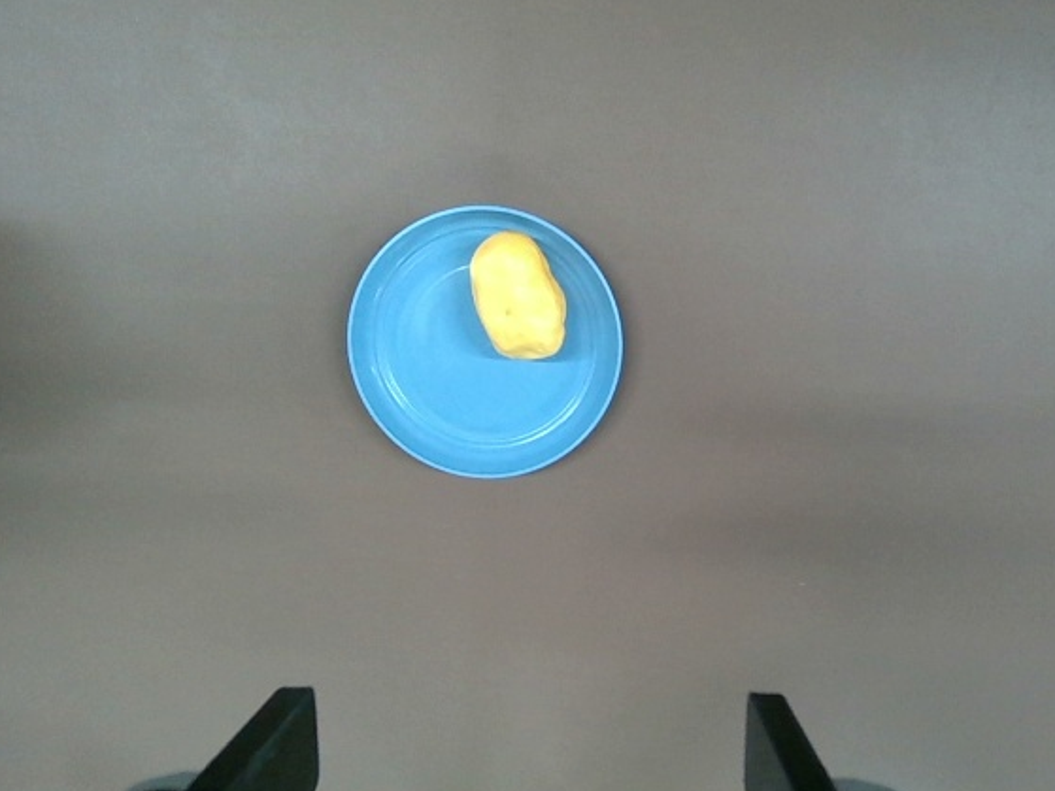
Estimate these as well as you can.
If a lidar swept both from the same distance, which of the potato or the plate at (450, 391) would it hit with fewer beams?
the potato
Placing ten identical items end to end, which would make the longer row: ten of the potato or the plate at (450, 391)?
the plate
